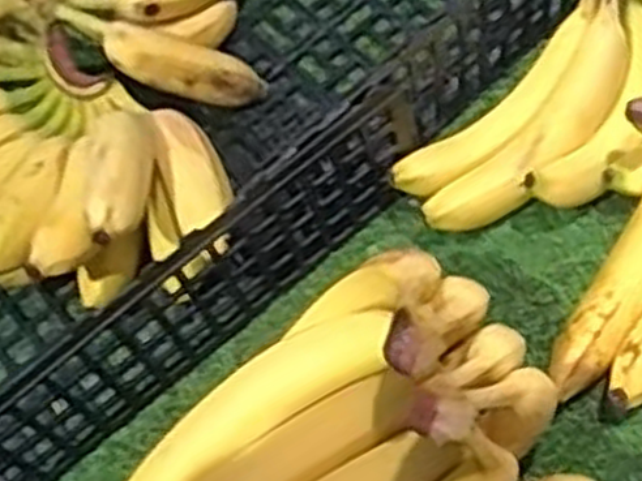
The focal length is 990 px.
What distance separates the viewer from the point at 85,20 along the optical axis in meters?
0.709

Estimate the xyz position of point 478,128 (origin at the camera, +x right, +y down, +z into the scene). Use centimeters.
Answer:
(10.9, -7.7, 68.0)

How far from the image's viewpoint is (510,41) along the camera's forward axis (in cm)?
71.4

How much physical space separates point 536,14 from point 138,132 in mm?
290

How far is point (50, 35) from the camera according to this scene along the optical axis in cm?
71.1

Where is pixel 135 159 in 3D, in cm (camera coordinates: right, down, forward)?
(-11.4, -4.9, 63.6)

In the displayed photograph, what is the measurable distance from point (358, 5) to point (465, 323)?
329 millimetres

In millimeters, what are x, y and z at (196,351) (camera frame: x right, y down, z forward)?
(-82, 75, 666)

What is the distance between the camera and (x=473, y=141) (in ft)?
2.218

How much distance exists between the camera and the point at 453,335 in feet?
1.824

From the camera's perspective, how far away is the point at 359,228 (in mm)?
700

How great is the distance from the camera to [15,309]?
2.327 ft

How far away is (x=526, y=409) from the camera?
0.522 metres

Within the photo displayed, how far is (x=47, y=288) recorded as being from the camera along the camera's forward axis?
2.328ft

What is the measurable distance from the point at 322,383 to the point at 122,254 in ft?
0.564
